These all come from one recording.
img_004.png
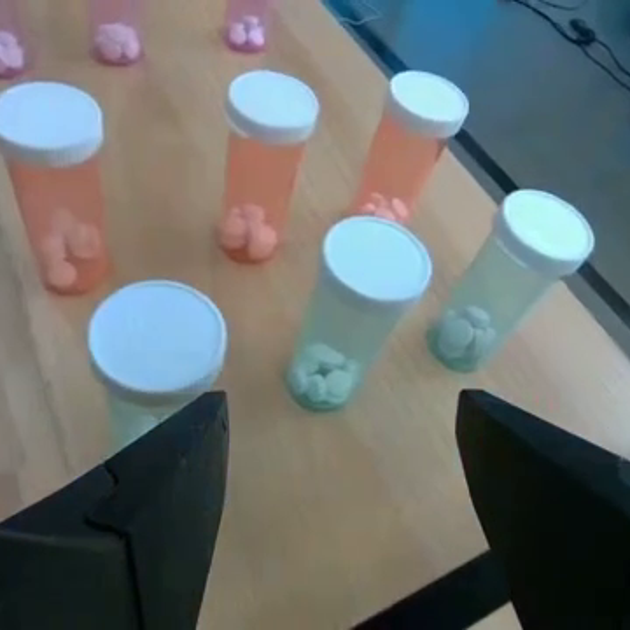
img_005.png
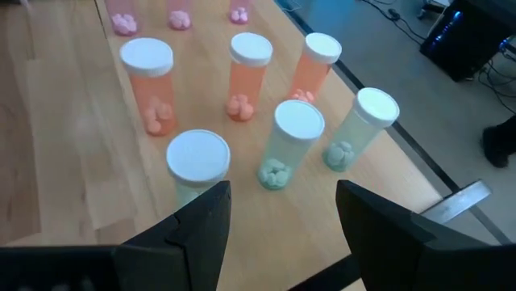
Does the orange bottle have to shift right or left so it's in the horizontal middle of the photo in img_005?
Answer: right
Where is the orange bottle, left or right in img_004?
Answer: left
